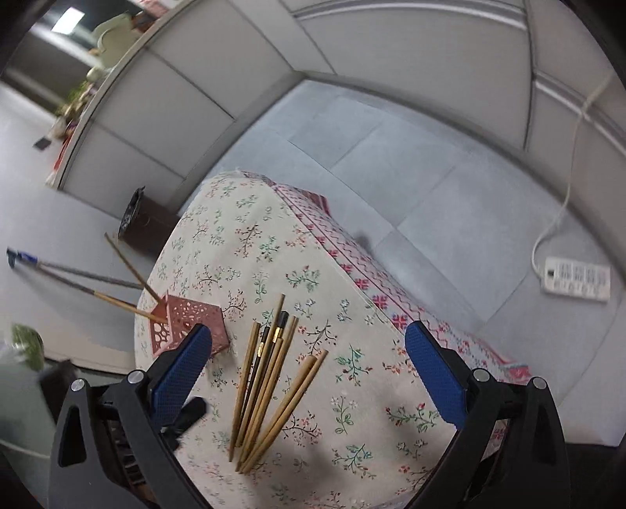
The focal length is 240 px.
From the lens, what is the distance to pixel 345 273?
0.258 m

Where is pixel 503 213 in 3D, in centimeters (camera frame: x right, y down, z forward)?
(42.9, -10.0, 39.7)

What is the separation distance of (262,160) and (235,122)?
0.362 metres

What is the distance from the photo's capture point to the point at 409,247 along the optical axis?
1.656 feet

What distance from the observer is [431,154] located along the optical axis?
1.754 ft

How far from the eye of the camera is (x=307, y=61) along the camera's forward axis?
782 mm

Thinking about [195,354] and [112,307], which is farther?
[112,307]

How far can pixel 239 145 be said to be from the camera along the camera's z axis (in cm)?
109.2

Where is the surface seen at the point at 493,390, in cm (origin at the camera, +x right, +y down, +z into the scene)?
(6.2, 4.4, 5.3)

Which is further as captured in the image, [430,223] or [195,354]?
[430,223]

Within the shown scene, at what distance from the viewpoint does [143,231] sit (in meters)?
0.920

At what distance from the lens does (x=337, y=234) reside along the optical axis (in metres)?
0.309

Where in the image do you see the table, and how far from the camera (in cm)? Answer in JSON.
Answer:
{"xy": [243, 219], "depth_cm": 39.1}

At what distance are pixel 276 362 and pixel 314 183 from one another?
22.61 inches

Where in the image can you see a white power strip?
(577, 278)

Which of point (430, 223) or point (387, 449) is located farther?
point (430, 223)

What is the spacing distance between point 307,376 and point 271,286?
5.09 inches

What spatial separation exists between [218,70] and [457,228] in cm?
113.4

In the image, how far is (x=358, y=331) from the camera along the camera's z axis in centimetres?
23.7

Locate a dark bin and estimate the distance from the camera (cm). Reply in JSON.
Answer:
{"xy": [141, 221], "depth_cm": 88.2}
